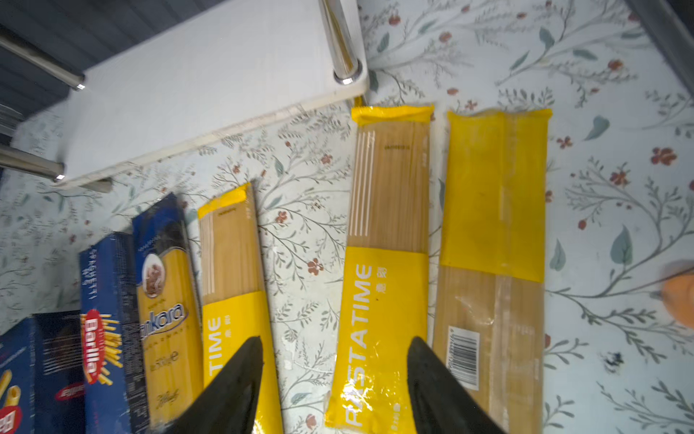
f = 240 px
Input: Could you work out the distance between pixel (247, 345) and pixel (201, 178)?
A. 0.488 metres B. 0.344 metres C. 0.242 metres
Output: B
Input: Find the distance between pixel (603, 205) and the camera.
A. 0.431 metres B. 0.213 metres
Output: B
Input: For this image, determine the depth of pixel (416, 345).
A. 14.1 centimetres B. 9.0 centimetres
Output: B
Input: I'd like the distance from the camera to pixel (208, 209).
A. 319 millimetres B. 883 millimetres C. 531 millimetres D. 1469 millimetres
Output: A
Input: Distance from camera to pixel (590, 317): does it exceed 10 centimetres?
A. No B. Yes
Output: B
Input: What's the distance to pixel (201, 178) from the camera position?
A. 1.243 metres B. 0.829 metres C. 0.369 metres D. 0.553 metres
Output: C
